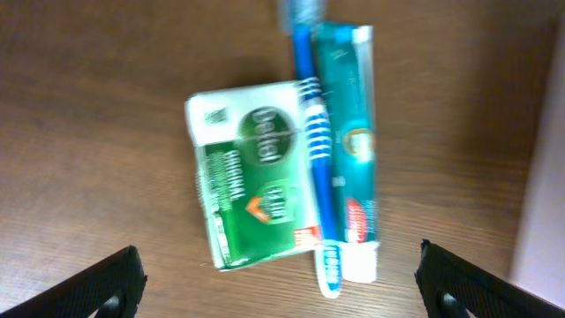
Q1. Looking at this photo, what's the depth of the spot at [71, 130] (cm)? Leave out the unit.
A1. 15.4

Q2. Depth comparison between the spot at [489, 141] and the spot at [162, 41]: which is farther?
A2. spot at [489, 141]

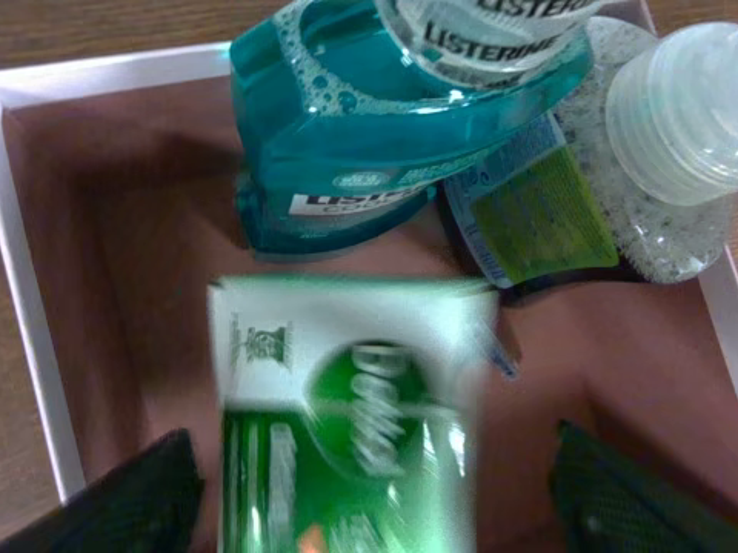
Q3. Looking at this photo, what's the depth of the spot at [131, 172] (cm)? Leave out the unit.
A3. 18.4

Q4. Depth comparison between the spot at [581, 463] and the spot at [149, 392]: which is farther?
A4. spot at [149, 392]

